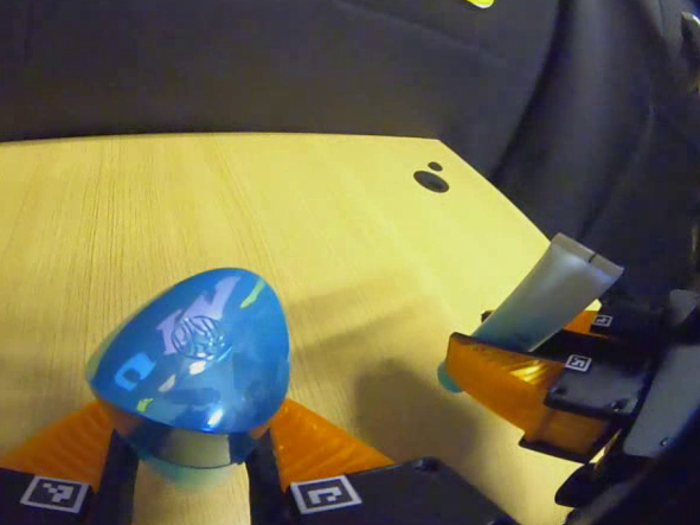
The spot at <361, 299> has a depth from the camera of 33 cm.
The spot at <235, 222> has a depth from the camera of 35 cm.
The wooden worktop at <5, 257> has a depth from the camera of 22 cm.
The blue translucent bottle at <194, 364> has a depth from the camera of 8 cm.
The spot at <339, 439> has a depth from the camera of 11 cm.
